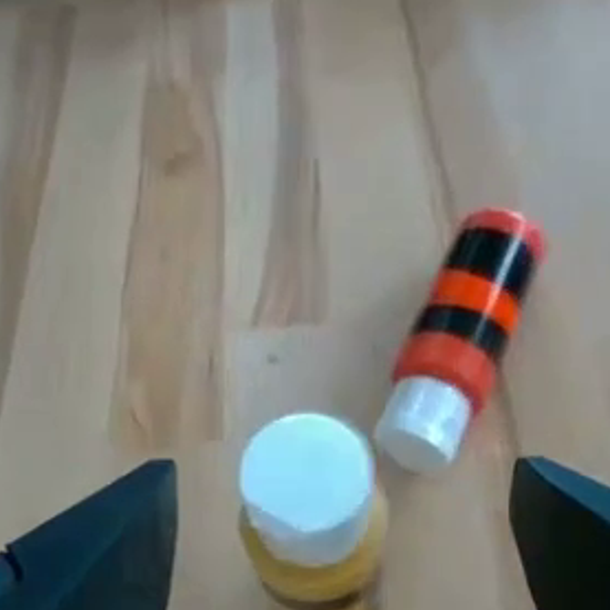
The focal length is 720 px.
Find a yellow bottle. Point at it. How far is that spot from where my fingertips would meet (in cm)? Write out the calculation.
Where the fingertips would meet: at (362, 495), depth ≈ 10.9 cm
Yellow bottle: at (313, 503), depth ≈ 14.1 cm
Forward = object depth - fingertip depth = 14.1 - 10.9 = 3.2 cm
Right of the fingertips ≈ -0.6 cm
Down from the fingertips ≈ 0.7 cm
Total distance = sqrt(forward^2 + right^2 + down^2) = sqrt(3.2^2 + (-0.6)^2 + 0.7^2) = 3.3 cm
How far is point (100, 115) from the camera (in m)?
0.37
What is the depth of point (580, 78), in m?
0.35
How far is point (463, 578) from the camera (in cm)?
22.6
